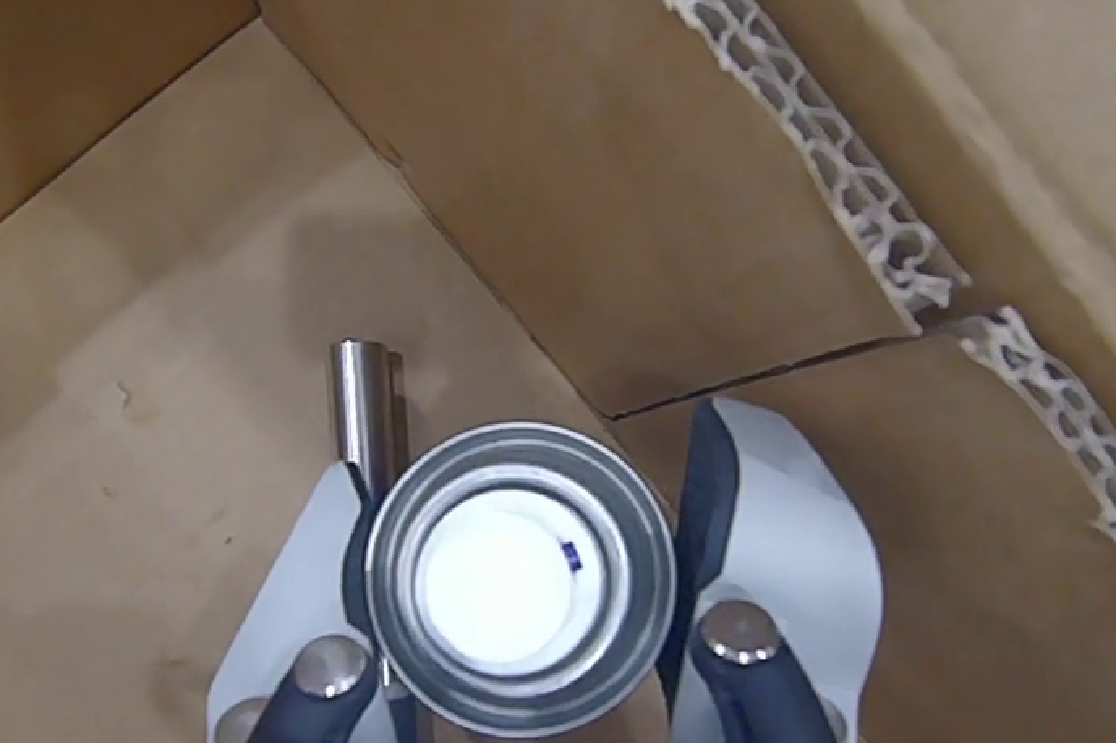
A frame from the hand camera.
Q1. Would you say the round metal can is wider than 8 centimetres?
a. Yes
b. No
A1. b

